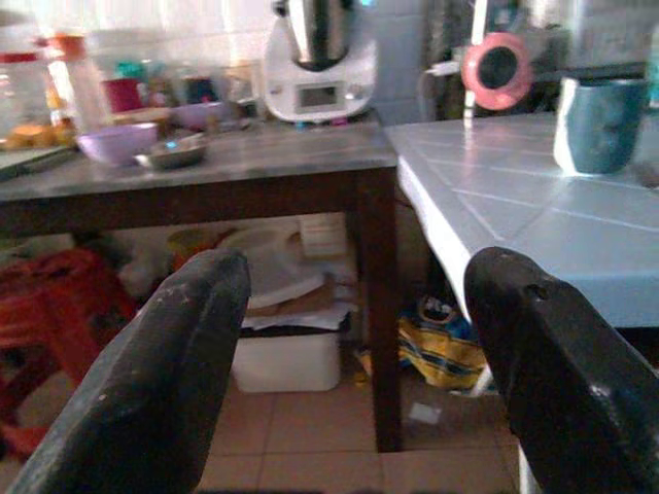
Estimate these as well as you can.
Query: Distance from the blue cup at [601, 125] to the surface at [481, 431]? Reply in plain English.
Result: The distance is about 0.789 meters.
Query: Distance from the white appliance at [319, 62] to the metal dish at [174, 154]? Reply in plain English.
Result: The distance is about 0.456 meters.
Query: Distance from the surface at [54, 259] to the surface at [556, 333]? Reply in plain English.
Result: The distance is about 1.172 meters.
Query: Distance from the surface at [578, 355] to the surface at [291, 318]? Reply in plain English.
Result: The distance is about 0.983 meters.
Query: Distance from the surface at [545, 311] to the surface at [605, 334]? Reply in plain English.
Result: The distance is about 0.009 meters.
